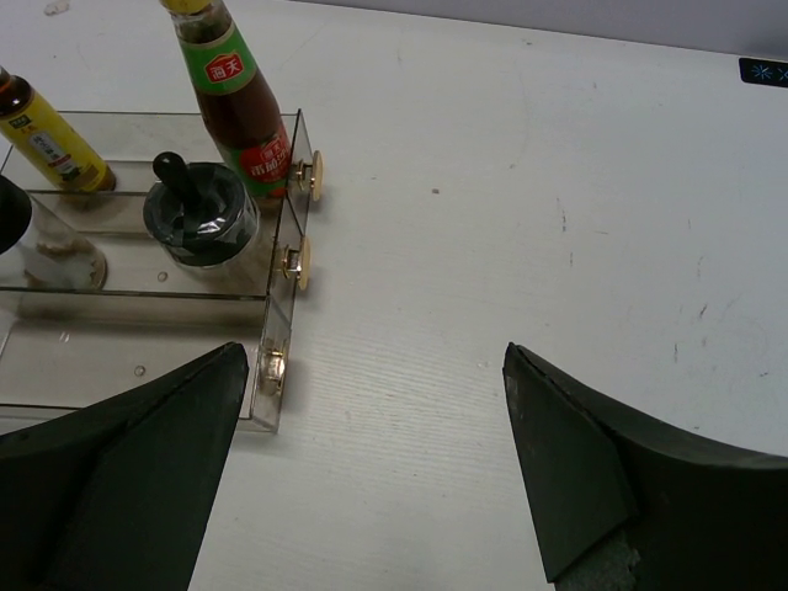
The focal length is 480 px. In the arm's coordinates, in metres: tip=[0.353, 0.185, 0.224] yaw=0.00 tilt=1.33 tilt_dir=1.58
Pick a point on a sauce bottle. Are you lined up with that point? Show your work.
Sauce bottle: pixel (237, 101)
Spot straight below the gripper: (395, 452)
Error right in the image ≈ -0.097 m
Error up in the image ≈ 0.195 m
Image right, in the arm's axes = (cos(yaw), sin(yaw)) = (cos(0.00), sin(0.00)) = (1.000, 0.000)
Image up, in the arm's axes = (-sin(yaw), cos(yaw)) = (0.000, 1.000)
Move = error right × image right + error up × image up = -0.097 × (1.000, 0.000) + 0.195 × (0.000, 1.000) = (-0.097, 0.195) m
New position = tip + move = (0.353, 0.185) + (-0.097, 0.195) = (0.256, 0.380) m
Length of the move = √((-0.097)² + 0.195²) = 0.218 m
Lined up (within 0.02 m)? 0.218 ≥ 0.02, so no
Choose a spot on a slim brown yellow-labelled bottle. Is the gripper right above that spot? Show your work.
Slim brown yellow-labelled bottle: pixel (40, 132)
Spot straight below the gripper: (395, 452)
Error right in the image ≈ -0.255 m
Error up in the image ≈ 0.209 m
Image right, in the arm's axes = (cos(yaw), sin(yaw)) = (cos(0.00), sin(0.00)) = (1.000, 0.000)
Image up, in the arm's axes = (-sin(yaw), cos(yaw)) = (0.000, 1.000)
Move = error right × image right + error up × image up = -0.255 × (1.000, 0.000) + 0.209 × (0.000, 1.000) = (-0.255, 0.209) m
New position = tip + move = (0.353, 0.185) + (-0.255, 0.209) = (0.098, 0.394) m
Length of the move = √((-0.255)² + 0.209²) = 0.330 m
Lined up (within 0.02 m)? 0.330 ≥ 0.02, so no
